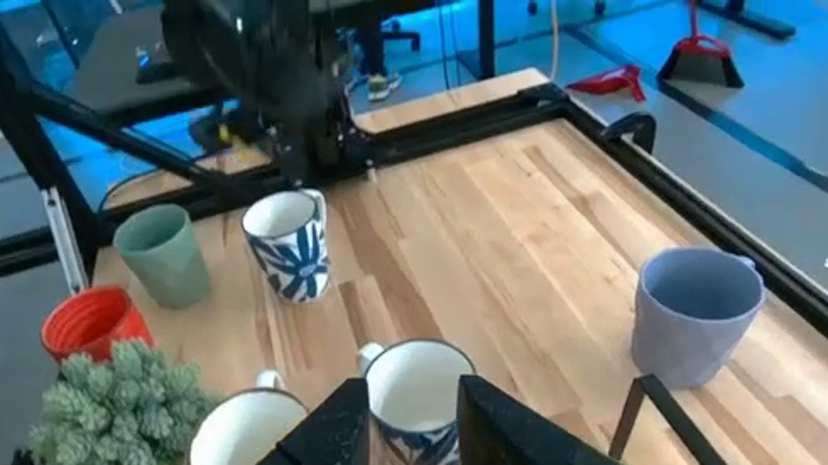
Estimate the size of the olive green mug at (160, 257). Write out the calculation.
Physical size ≈ 12.3 cm
Edges: (144, 209), (177, 307)
Apparent size = √((177 - 144)² + (307 - 209)²) = 103 px
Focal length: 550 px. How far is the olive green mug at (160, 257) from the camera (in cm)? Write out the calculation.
Depth = focal length × physical size / apparent size = 550 × 12.3 / 103 = 65.7 cm
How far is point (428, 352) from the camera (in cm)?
42.9
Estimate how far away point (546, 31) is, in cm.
322.0
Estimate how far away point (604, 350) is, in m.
0.528
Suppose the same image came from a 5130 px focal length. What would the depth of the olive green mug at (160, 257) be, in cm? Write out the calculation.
Depth = focal length × physical size / apparent size = 5130 × 12.3 / 103 = 612.6 cm
